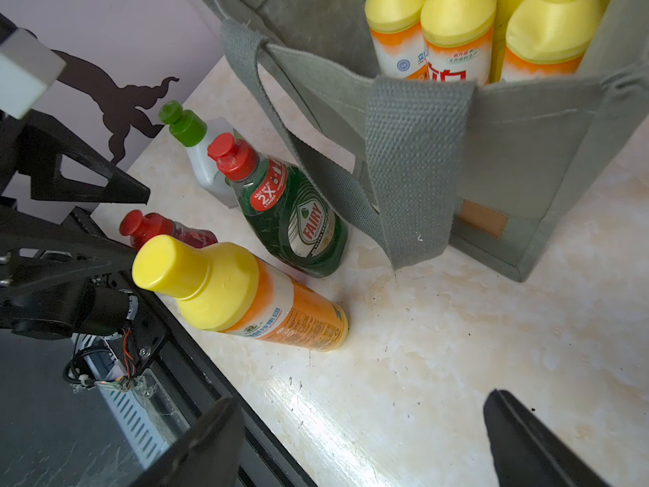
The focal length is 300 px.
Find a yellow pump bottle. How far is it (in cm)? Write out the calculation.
Location: (459, 8)
Edge pixels: (422, 29), (492, 36)
Size in the image = √((492 - 422)² + (36 - 29)²) = 70 px
Actual size ≈ 5.2 cm
Depth = focal length · actual size / size in the image = 300 · 5.2 / 70 = 22.3 cm
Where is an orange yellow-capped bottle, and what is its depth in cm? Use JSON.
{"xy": [234, 295], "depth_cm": 18.0}
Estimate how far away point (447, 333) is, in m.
0.33
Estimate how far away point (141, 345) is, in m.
0.43
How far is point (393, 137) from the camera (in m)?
0.12
